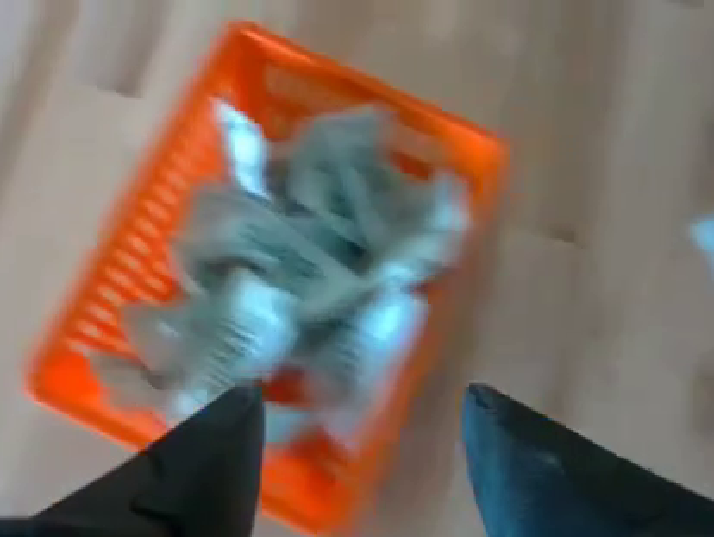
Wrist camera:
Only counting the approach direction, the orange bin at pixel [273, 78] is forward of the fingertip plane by 14.0cm.
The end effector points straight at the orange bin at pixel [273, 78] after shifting 2.9cm to the left and 6.9cm up.
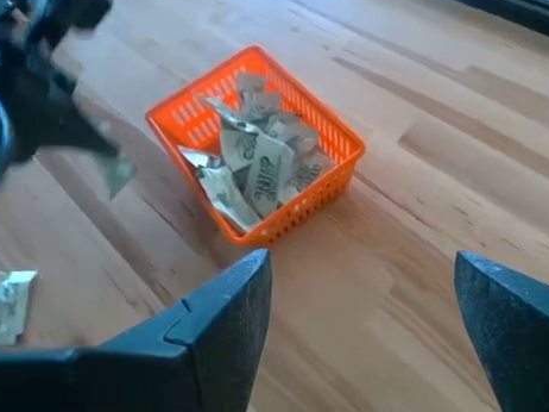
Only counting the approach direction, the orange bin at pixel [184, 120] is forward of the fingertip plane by 23.9cm.
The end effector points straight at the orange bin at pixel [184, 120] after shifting 13.9cm to the left and 0.2cm up.
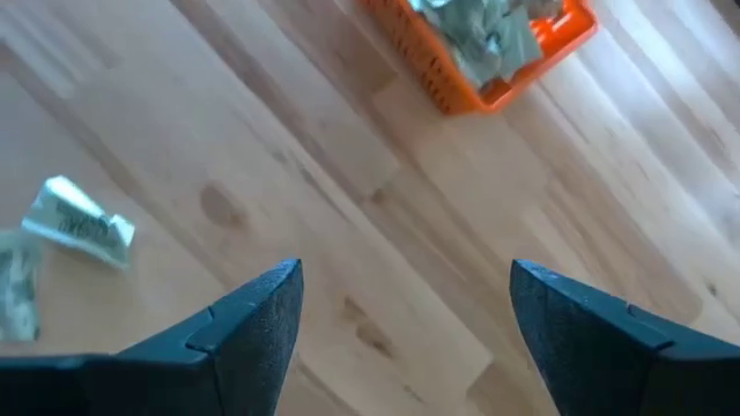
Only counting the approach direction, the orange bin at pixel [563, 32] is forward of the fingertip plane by 17.7cm.
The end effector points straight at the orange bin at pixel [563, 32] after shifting 11.3cm to the right and 7.9cm up.
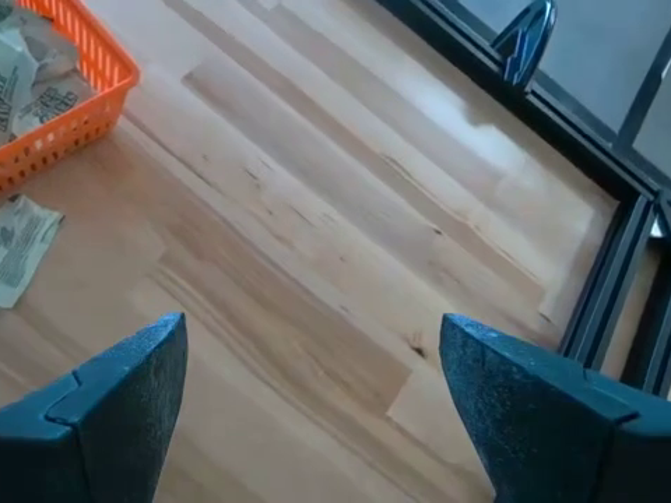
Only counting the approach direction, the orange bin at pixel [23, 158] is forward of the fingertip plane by 14.1cm.
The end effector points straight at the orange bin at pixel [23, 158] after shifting 14.3cm to the left and 2.0cm up.
